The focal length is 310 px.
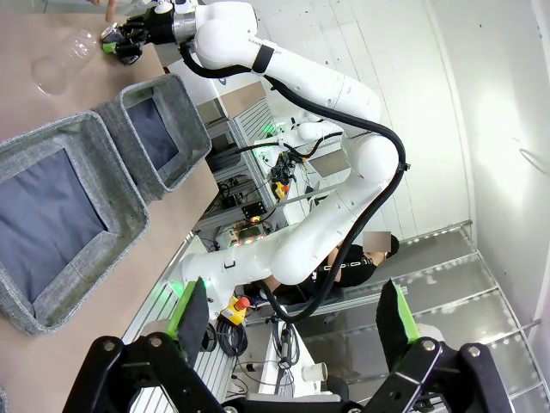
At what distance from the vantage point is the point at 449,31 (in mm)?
2447

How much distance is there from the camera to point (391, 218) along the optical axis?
3.85 metres

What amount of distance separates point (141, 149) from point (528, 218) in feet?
9.51

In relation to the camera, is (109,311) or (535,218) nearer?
(109,311)

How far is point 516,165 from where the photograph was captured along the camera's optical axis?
2.13 m

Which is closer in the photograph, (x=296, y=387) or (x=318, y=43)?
(x=296, y=387)

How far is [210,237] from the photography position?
2.54 metres

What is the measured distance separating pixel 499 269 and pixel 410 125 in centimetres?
196.7

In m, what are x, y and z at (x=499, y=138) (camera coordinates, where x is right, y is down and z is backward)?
(2.032, -0.657, -2.315)

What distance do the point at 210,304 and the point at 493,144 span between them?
9.606 feet

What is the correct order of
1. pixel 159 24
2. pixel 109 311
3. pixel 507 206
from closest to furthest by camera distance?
pixel 109 311, pixel 159 24, pixel 507 206

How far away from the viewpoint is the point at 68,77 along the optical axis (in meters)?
0.45

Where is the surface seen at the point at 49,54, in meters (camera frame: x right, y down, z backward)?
(-0.423, -0.287, -0.411)

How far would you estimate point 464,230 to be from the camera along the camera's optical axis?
355.2 centimetres

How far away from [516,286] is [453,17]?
106.75 inches

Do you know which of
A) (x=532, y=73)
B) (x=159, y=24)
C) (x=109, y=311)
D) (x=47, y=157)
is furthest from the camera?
(x=532, y=73)

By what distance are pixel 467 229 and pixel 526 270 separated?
142.4 cm

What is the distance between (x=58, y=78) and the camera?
1.407 ft

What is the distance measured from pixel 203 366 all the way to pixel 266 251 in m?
0.41

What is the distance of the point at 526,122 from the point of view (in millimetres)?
1778

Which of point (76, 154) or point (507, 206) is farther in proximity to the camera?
point (507, 206)

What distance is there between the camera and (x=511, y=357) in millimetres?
1938

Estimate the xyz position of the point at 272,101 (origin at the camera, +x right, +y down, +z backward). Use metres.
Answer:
(-0.058, -1.101, -3.048)
